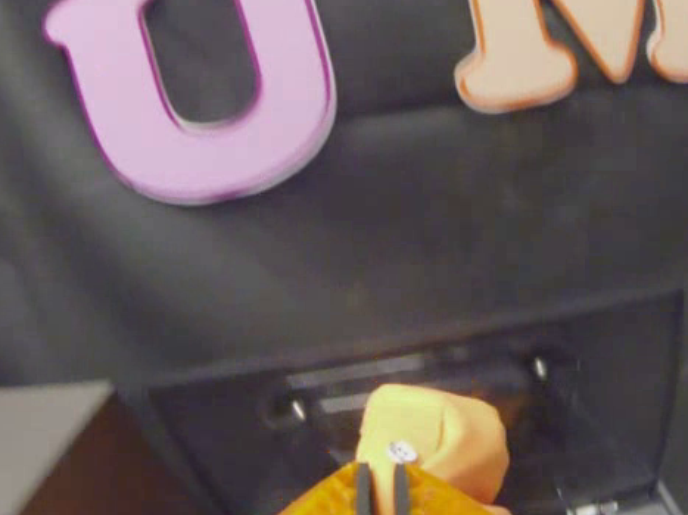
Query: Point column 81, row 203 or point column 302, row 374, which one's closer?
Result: point column 302, row 374
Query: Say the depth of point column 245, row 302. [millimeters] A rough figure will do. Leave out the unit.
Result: 503
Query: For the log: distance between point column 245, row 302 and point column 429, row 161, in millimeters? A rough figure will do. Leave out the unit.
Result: 251
